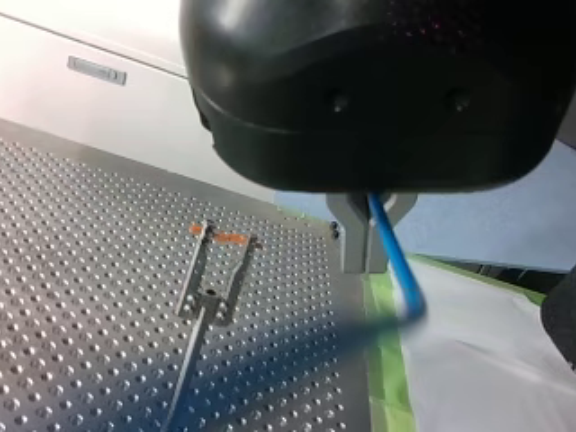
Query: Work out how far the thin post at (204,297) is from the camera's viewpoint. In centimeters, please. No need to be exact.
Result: 32 centimeters
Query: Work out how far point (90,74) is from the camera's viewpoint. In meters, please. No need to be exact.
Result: 1.19 meters
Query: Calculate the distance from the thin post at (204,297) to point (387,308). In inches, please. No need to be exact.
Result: 14 inches
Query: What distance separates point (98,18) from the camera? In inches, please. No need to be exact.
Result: 45 inches
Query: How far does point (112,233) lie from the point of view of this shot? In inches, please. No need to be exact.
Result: 23 inches
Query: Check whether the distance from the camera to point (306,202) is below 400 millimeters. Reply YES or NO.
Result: NO
